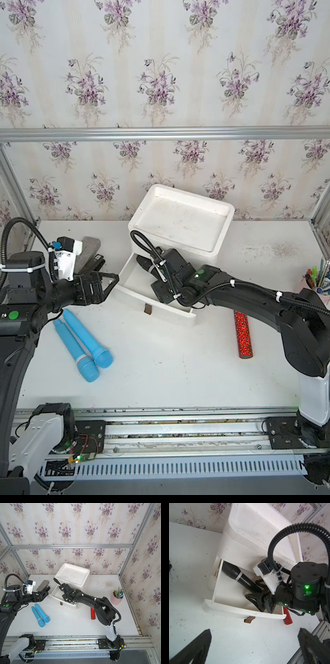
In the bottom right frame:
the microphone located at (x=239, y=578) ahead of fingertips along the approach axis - 0.213 metres.
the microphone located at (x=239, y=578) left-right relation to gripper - Left.
